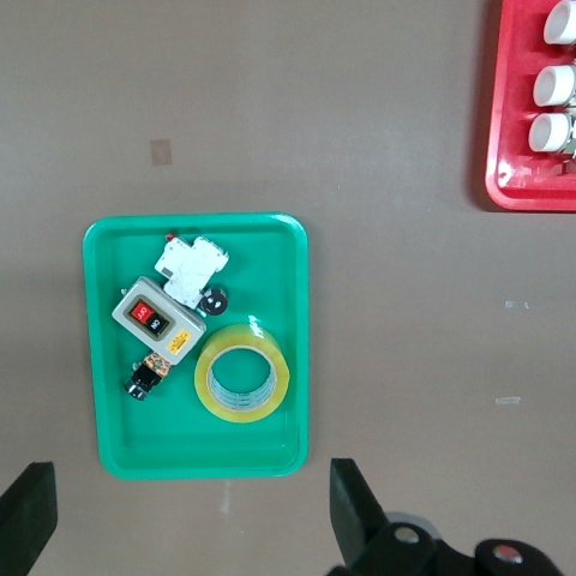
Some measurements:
which one is shorter in length in real life, the tape or the green tray located at (161, 437)? -> the tape
From the red tray located at (523, 179), in which camera directions and by how much does the green tray located at (161, 437) lie? Left/right, up/down, forward/back please. Report lengths in centimeters. Round it. -> left by 44 cm / down by 32 cm / forward by 6 cm
In the frame, is the tape to the right or to the left of the red tray located at (523, 179)? -> left
Judging by the image, which way, down or up, should the red tray located at (523, 179) go to reach the tape? -> down
